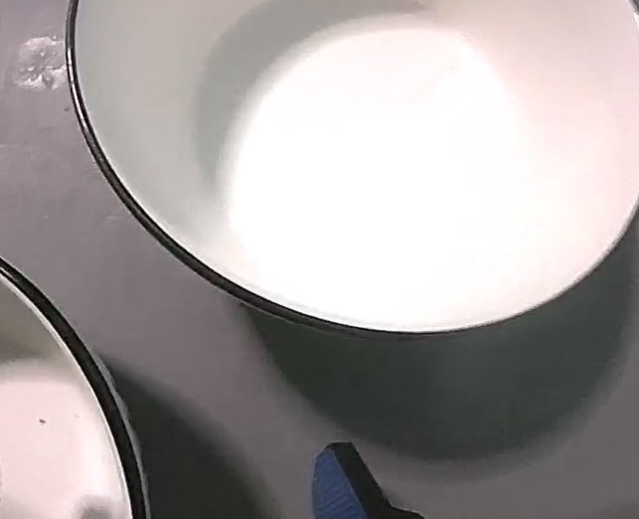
1. The point at column 255, row 45 is how far from the camera (centimeters)? Leave out the unit.
13.9
2. Camera-to-point at column 387, row 55 range (centimeters)? Leave out the unit.
14.3
3. How far does the point at column 65, row 251 lie from the point of view of this shot (centimeters)? Leave out the unit.
14.5
4. How far back from the lens is the point at column 603, row 414 (centimeters)? Leave out the unit.
14.9
5. Estimate depth: the point at column 288, row 344. [centimeters] Leave out the unit.
14.6
6. what depth is the point at column 183, row 388 at
[centimeters] Leave out the unit.
14.2
7. What is the depth value of the point at column 226, row 54 (centimeters)? Leave out the unit.
13.5
8. How far does the point at column 65, row 251 sit from the point at column 288, row 344 (centimeters)? Leave out the unit.
6.1
